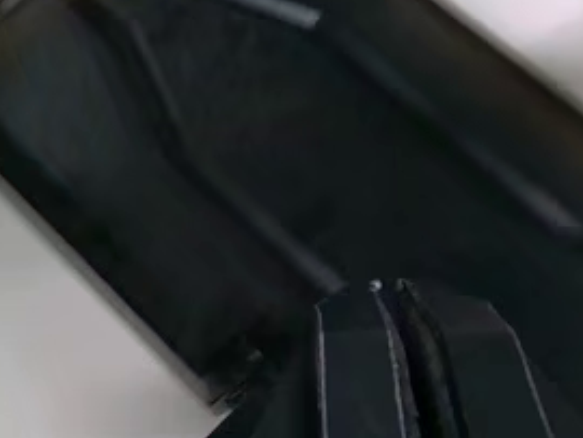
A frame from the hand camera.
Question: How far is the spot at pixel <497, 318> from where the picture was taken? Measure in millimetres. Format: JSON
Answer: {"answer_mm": 78}

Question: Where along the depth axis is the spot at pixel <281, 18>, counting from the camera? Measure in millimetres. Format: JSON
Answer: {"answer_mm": 141}

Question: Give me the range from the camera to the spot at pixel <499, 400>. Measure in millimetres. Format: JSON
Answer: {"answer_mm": 69}

